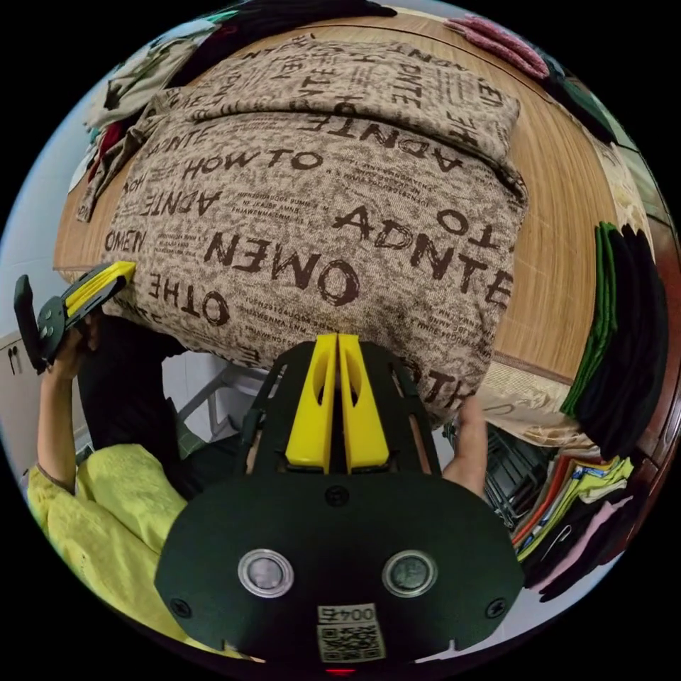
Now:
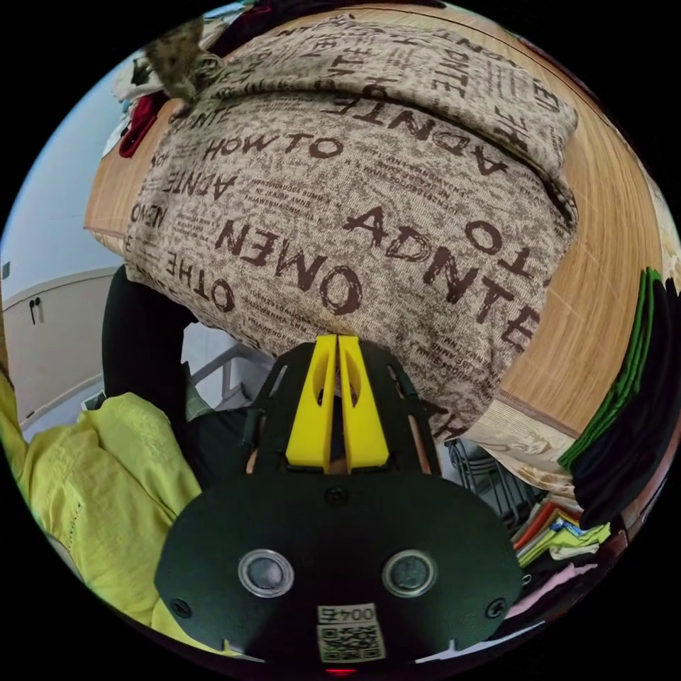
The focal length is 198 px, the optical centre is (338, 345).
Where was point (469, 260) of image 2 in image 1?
[445, 242]
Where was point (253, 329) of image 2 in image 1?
[251, 338]
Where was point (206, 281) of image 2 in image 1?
[196, 297]
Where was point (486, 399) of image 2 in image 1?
[486, 357]
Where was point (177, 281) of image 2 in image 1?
[162, 304]
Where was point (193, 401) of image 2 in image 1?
[185, 438]
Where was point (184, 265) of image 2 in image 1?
[170, 284]
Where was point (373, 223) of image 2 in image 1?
[359, 220]
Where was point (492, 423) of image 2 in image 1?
[494, 384]
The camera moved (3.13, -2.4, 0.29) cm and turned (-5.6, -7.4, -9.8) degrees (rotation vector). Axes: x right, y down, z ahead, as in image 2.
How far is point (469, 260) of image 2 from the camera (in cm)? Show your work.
Match in image 1: (445, 242)
Lens distortion: too large to triangulate
Depth by eye ≈ 13.0 cm
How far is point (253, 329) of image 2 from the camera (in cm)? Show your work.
Match in image 1: (251, 338)
Lens distortion: small
Without the rotation = (251, 338) rotated by (5.6, 7.4, 9.8) degrees = (283, 307)
Parallax in x = 283 - 253 = 30 px
Pixels from centre = 283 - 338 = -55 px
Depth = (focal length × move right - pixels from centre × move ahead) / parallax = (198 × 3.13 - (-55) × 0.29) / 30 = (619.74 - (-15.95)) / 30 = 635.69 / 30 = 21.2 cm
